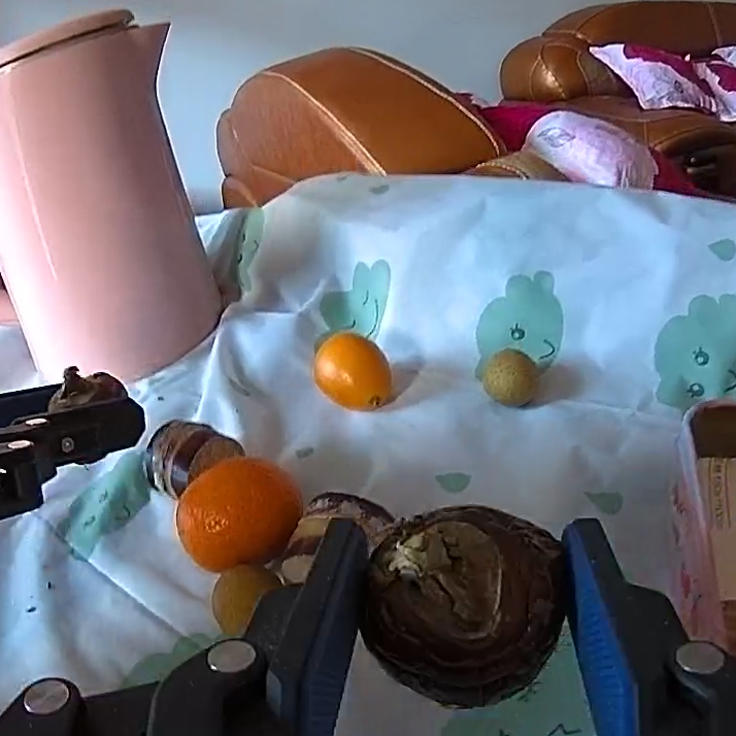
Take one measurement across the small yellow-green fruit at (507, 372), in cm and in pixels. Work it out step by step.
Physical size ≈ 2.9 cm
Edges: (489, 354), (534, 399)
Size in pixels = sqrt((534 - 489)^2 + (399 - 354)^2) = 64 px
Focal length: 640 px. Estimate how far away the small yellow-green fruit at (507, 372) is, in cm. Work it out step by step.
Distance from the camera = focal length * physical size / size in pixels = 640 * 2.9 / 64 = 29.0 cm
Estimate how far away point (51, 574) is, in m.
0.216
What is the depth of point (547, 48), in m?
2.327
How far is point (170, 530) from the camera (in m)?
0.238
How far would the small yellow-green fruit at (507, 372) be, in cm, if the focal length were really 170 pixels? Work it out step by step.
Distance from the camera = focal length * physical size / size in pixels = 170 * 2.9 / 64 = 7.7 cm
